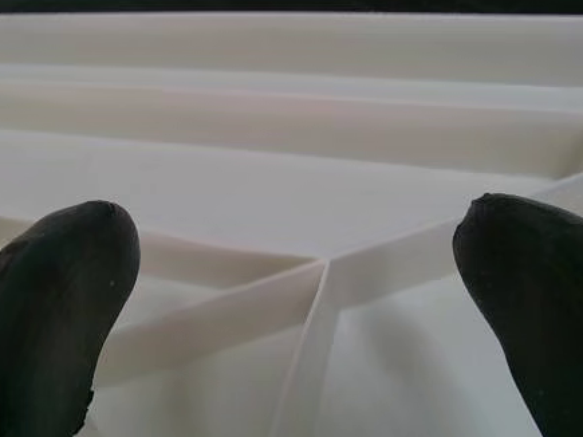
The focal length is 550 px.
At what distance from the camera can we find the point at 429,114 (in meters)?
0.188

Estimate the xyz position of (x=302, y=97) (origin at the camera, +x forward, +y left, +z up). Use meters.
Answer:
(0.200, -0.004, 0.045)

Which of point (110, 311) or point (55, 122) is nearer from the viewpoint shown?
point (110, 311)

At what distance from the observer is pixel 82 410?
0.079 m

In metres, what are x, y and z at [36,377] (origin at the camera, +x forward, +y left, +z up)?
(0.065, 0.031, -0.019)

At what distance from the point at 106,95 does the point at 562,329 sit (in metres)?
0.193

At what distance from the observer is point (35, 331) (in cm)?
6.5

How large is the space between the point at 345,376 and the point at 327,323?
0.016 metres

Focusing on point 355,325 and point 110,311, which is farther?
point 355,325

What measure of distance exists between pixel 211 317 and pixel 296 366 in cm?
3.1

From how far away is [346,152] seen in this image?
19.8 centimetres

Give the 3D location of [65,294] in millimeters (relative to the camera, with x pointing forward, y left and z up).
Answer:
(71, 30, -10)

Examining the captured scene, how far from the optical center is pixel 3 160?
23.6 cm

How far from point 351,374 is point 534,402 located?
7.9 cm

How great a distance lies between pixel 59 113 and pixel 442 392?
18.9 cm

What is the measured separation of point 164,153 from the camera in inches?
8.61

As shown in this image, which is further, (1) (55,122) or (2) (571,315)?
(1) (55,122)

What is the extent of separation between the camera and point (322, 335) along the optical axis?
163mm

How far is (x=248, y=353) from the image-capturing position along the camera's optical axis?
16.6 centimetres

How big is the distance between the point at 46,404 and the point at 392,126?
0.152m

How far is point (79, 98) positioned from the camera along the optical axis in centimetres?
22.4

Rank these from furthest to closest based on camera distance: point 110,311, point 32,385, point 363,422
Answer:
point 363,422
point 110,311
point 32,385

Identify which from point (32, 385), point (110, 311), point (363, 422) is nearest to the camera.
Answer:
point (32, 385)
